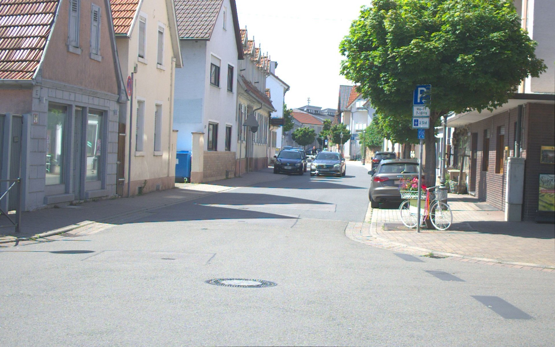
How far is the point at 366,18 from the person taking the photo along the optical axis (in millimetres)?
21374

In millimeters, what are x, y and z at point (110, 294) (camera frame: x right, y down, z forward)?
(-1608, 1202, 9637)

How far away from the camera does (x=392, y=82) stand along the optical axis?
68.2ft

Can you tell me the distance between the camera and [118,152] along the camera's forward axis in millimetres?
26824

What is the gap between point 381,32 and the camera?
67.7ft

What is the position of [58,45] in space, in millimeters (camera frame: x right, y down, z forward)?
(-4743, -2689, 21608)

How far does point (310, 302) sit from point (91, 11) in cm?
1596

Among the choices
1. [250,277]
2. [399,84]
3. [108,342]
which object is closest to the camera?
[108,342]

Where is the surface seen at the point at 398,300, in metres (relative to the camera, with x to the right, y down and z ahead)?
(1.24, 1.31, 10.06)

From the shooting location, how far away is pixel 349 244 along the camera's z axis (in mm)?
17816

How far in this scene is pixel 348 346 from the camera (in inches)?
301

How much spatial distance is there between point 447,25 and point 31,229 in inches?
361

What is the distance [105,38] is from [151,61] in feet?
16.1

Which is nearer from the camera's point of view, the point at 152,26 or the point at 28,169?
the point at 28,169

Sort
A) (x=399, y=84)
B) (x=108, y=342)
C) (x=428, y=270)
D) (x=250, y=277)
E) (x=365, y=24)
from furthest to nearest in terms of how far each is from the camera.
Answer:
(x=365, y=24), (x=399, y=84), (x=428, y=270), (x=250, y=277), (x=108, y=342)

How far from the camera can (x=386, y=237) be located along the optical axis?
19.6m

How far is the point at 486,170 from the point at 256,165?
85.0 ft

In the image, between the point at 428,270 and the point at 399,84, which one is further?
the point at 399,84

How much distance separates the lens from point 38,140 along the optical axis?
20766mm

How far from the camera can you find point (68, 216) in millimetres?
20689

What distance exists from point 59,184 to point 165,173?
9723 millimetres

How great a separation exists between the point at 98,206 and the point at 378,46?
299 inches
